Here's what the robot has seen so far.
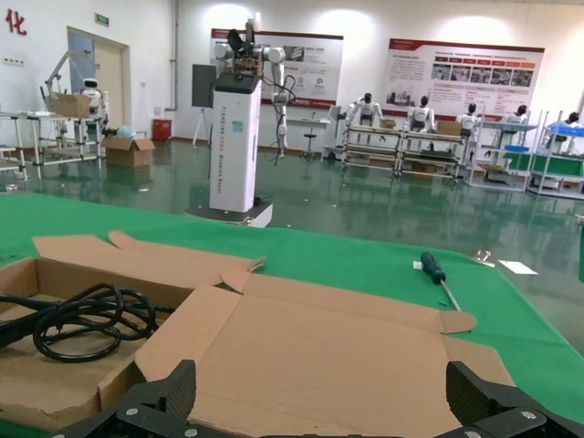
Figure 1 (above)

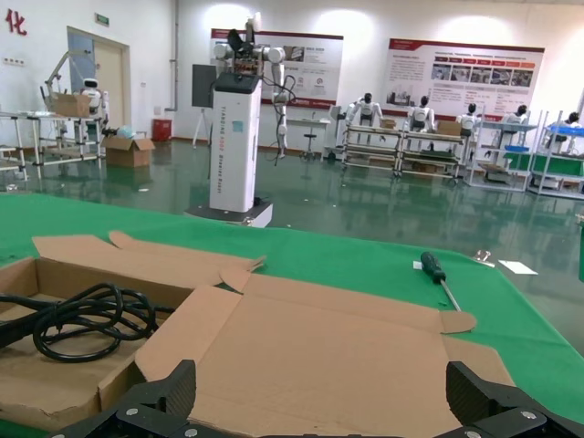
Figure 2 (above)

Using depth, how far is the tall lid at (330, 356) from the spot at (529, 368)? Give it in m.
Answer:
0.27 metres
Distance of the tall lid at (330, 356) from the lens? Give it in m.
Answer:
0.34 metres
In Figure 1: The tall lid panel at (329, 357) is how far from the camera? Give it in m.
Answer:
0.34 metres
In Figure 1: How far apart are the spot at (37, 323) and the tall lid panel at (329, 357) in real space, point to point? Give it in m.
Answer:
0.29 metres
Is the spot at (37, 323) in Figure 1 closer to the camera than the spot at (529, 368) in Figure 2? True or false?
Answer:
True
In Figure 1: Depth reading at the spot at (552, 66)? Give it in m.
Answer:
5.90 metres
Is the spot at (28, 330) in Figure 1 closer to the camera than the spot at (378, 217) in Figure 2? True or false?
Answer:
True
